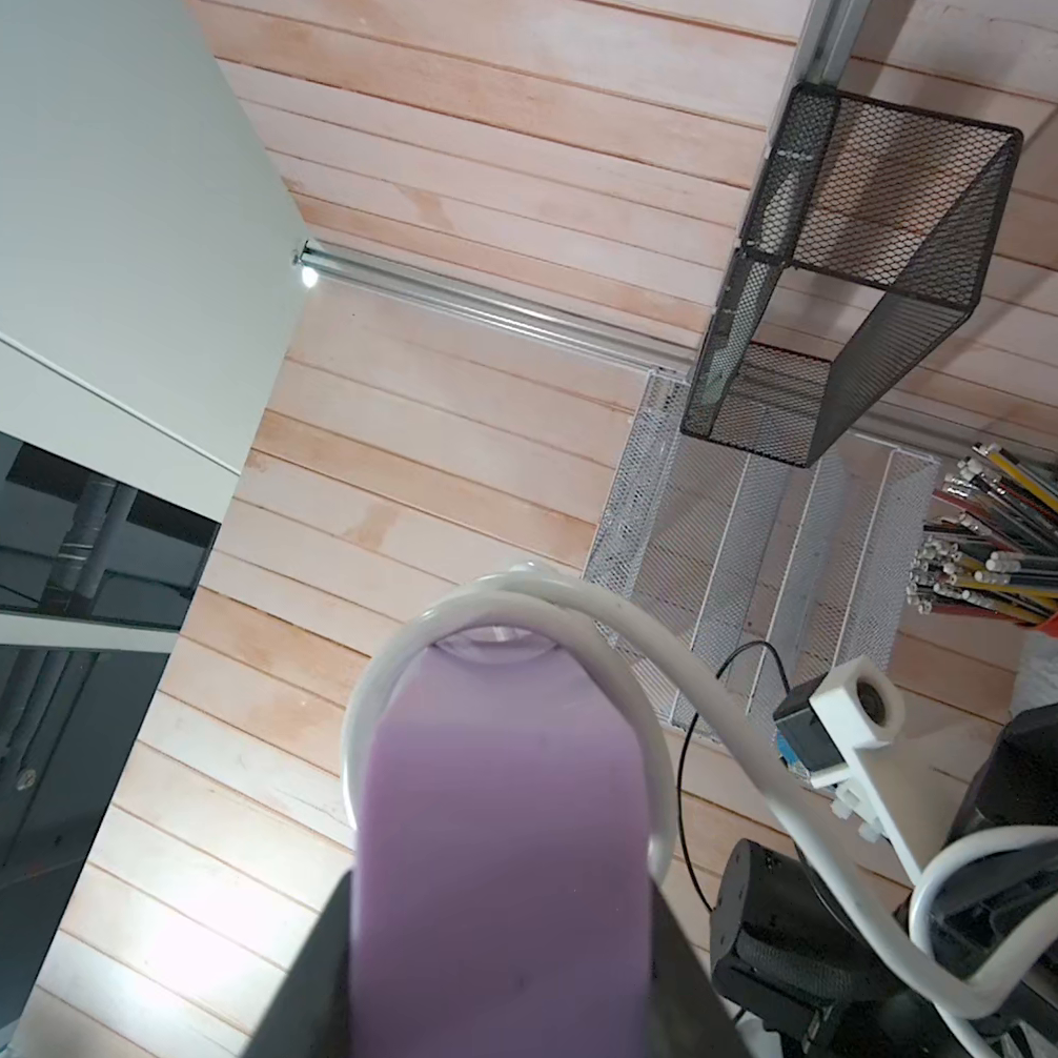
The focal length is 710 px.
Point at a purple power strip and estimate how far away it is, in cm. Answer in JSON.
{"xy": [497, 870], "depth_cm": 7.8}
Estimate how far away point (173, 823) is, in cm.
88.1
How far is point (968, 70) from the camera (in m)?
0.432
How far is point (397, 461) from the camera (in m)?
0.915
